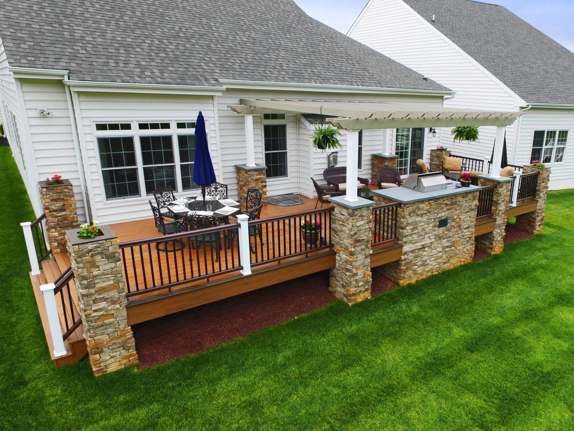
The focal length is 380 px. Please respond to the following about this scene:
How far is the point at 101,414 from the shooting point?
15.1ft

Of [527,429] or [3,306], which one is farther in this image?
[3,306]

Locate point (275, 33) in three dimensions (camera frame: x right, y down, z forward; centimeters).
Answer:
(-38, -600, 1258)

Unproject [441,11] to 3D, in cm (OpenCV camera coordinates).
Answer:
(751, -991, 1862)

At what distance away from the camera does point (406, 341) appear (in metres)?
6.18

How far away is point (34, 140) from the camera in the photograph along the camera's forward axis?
763cm

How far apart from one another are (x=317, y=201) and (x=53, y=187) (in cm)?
628

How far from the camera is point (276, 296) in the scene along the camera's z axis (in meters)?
7.26

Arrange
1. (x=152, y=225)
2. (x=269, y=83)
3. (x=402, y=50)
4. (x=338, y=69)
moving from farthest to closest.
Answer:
(x=402, y=50) → (x=338, y=69) → (x=269, y=83) → (x=152, y=225)

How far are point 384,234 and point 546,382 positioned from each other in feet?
11.4

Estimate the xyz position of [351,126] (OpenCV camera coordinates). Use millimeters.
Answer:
(1070, -1487, 6372)

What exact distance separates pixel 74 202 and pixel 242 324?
4.15m

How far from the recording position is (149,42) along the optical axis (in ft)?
31.5

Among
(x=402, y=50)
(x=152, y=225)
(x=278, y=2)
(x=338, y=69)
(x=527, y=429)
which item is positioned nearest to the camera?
(x=527, y=429)

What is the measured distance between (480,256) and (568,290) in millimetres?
1981

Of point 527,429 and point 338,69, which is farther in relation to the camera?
point 338,69

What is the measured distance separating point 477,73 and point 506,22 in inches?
315

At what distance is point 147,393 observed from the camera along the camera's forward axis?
495 centimetres

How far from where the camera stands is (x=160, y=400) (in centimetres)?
485

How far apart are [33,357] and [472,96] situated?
1712cm

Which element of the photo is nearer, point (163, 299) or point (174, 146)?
point (163, 299)

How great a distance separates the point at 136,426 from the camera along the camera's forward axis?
4488 mm

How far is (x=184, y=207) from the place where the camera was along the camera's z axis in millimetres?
7318
